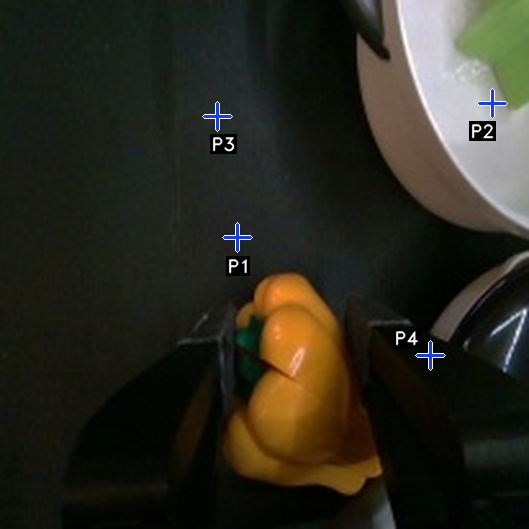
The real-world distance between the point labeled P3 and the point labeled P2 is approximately eleven centimetres.
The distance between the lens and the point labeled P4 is ten centimetres.
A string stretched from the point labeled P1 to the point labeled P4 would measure nine centimetres.
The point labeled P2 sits sixteen centimetres from the camera.
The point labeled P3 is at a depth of seventeen centimetres.
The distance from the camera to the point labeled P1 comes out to seventeen centimetres.
